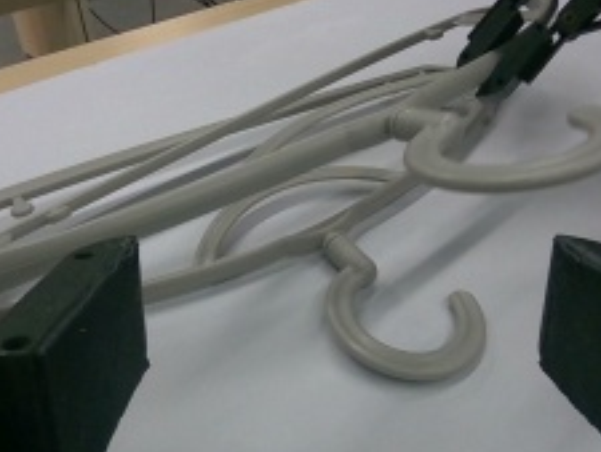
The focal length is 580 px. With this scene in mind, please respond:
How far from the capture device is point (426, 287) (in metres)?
0.258

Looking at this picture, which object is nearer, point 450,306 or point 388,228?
point 450,306

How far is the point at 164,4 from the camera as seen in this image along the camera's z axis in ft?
6.142

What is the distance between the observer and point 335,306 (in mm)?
237

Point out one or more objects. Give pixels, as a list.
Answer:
- lifted hook [516, 180]

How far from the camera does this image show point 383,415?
0.684 ft

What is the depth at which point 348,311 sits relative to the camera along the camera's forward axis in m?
0.235

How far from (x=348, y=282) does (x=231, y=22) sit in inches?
15.60

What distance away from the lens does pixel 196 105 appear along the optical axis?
394 mm

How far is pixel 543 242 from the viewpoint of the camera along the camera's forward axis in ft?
0.927

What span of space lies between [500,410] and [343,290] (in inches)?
2.99

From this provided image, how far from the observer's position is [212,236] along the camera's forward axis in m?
0.272

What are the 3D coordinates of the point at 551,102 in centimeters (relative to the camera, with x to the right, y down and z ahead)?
(16.9, -8.3, 38.9)

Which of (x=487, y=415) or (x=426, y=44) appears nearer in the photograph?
(x=487, y=415)

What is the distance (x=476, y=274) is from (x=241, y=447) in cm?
13.2

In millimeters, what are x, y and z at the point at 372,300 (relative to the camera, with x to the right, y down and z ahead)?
(31, 33, 253)

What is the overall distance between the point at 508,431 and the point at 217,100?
0.283 m

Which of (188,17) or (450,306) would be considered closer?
(450,306)
